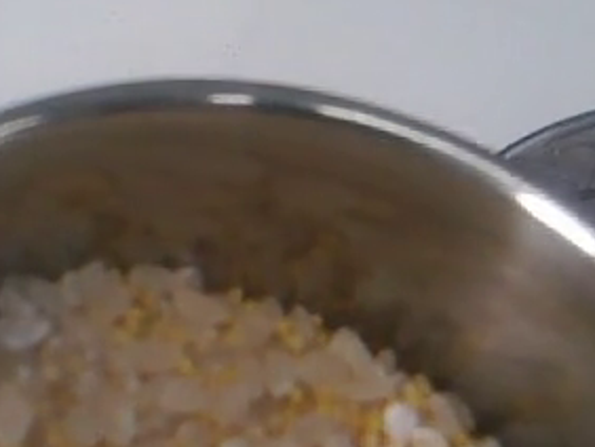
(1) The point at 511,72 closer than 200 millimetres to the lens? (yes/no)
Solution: No.
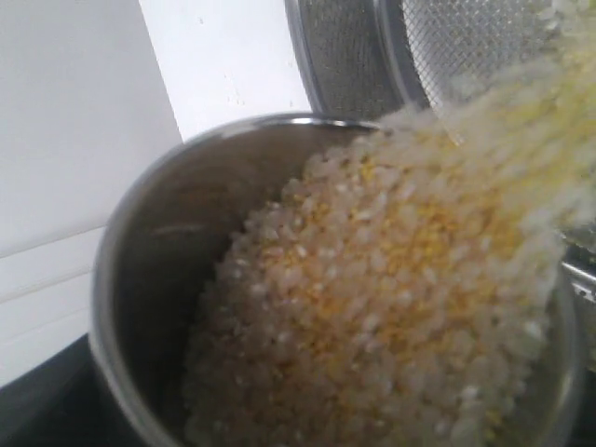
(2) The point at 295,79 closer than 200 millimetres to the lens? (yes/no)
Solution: No.
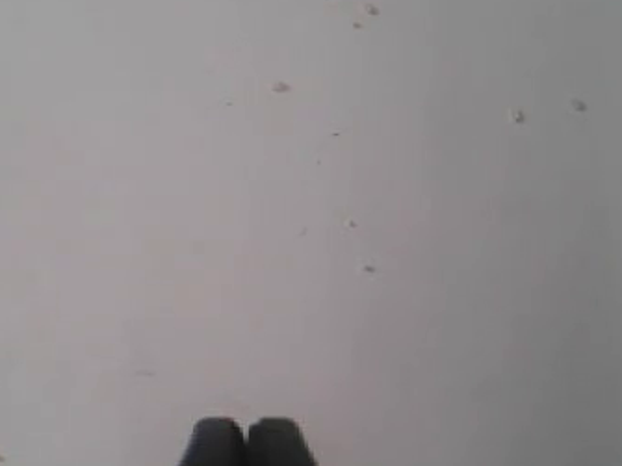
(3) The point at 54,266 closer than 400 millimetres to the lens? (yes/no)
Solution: Yes.
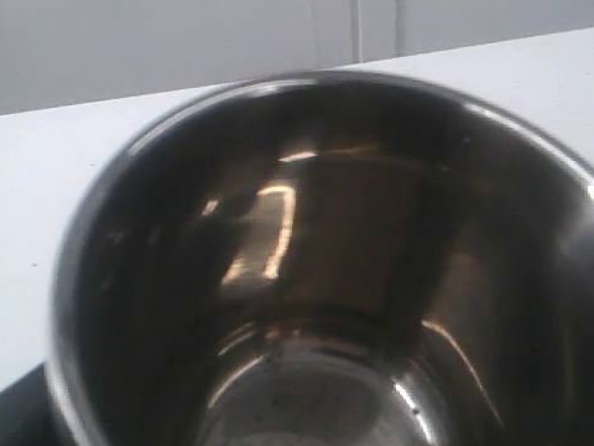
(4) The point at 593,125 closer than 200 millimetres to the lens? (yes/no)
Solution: No.
